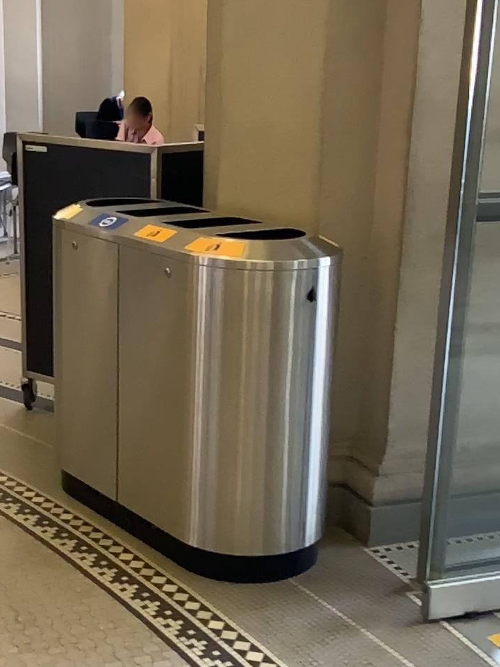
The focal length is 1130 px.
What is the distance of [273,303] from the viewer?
3128 millimetres

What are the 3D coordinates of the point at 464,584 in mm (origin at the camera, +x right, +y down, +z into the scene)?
(637, 747, 3366)

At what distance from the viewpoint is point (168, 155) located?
417cm

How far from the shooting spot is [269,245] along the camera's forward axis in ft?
10.5

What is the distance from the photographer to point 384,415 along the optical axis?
3.65 meters

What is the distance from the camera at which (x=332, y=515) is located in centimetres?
375

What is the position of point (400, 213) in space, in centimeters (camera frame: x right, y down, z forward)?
(47, -37, 355)

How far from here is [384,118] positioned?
355cm

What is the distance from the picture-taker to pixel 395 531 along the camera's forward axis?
3606 mm

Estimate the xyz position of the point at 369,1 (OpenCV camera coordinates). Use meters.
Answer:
(0.36, -1.01, 3.50)

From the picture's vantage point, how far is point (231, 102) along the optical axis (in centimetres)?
397

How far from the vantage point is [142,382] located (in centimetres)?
343
